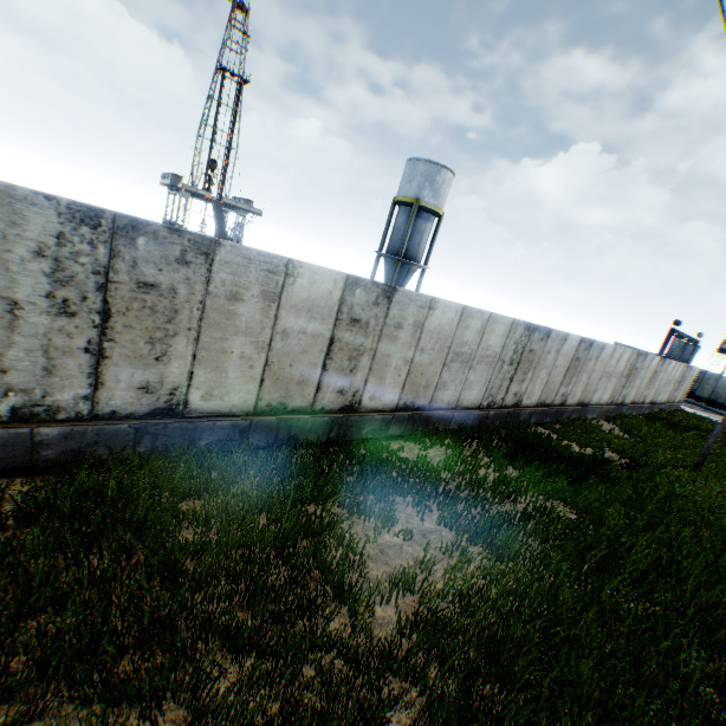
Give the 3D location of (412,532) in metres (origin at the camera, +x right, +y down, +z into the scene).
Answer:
(0.81, 2.80, 6.25)

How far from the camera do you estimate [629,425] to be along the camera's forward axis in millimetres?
17534

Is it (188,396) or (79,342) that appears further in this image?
(188,396)

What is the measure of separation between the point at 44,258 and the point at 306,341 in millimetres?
3870

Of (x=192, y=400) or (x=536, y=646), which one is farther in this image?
(x=192, y=400)

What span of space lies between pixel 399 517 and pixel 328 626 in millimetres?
2910

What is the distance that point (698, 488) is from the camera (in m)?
12.0

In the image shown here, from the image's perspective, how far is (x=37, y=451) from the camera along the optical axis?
17.2 ft

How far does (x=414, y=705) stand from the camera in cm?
393

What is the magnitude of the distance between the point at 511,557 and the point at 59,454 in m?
7.11

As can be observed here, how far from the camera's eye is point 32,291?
461cm

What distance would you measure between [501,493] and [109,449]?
7695mm

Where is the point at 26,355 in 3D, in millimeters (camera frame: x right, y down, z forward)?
(-4240, -98, 4810)

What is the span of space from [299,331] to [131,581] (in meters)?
4.31

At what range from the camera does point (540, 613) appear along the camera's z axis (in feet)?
17.3

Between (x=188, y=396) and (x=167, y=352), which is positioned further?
(x=188, y=396)

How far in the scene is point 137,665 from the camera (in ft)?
11.4

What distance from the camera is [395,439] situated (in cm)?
995

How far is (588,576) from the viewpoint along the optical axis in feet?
21.7

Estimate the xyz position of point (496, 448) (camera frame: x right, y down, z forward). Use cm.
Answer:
(367, 236, 1040)

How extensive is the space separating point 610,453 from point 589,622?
35.3ft

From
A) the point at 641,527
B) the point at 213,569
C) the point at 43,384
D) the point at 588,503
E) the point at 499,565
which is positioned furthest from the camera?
the point at 588,503

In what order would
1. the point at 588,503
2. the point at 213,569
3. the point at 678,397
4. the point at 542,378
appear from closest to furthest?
the point at 213,569
the point at 588,503
the point at 542,378
the point at 678,397
